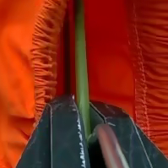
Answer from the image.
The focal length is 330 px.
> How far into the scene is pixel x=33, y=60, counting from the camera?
roughly 100 mm
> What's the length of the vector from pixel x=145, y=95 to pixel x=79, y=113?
roughly 55 mm
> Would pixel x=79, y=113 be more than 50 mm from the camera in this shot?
yep
